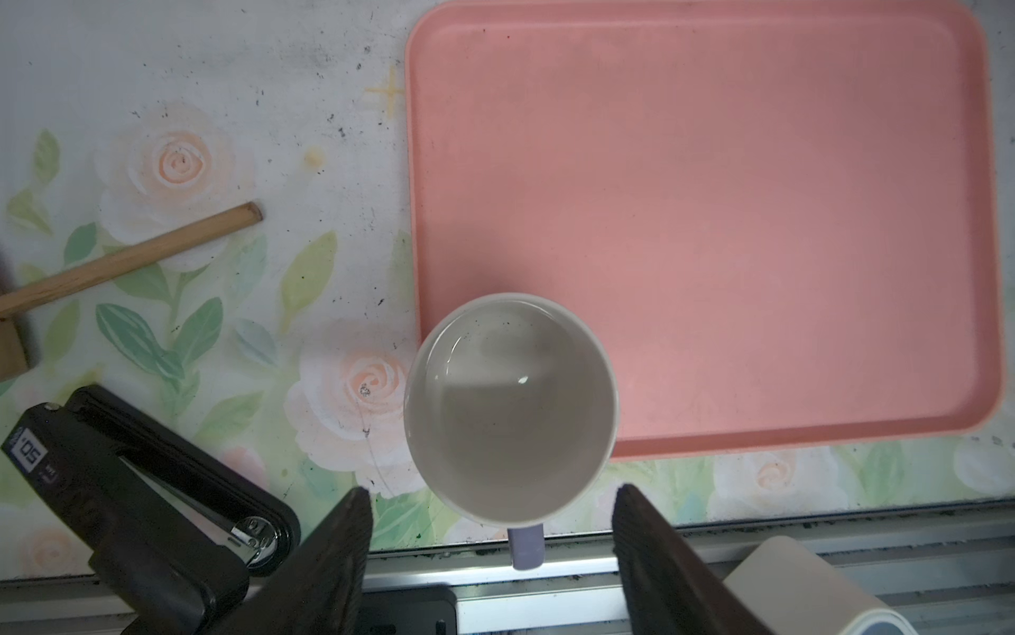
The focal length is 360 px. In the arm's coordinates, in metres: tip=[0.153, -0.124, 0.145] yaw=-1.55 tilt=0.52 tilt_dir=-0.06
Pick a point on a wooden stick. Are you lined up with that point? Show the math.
Wooden stick: at (118, 263)
Where the gripper would land: (481, 405)
Offset right in the picture ≈ -0.213 m
Offset up in the picture ≈ 0.079 m
Picture right, in the arm's axes = (cos(yaw), sin(yaw)) = (cos(-1.55), sin(-1.55)) = (0.021, -1.000)
Picture up, in the arm's axes = (-sin(yaw), cos(yaw)) = (1.000, 0.021)
Move = offset right × picture right + offset up × picture up = -0.213 × (0.021, -1.000) + 0.079 × (1.000, 0.021) = (0.075, 0.215) m
Goal = tip + move = (0.153, -0.124) + (0.075, 0.215) = (0.228, 0.091) m
Distance to move = √(0.075² + 0.215²) = 0.228 m
Lined up (within 0.02 m)? 0.228 ≥ 0.02, so no
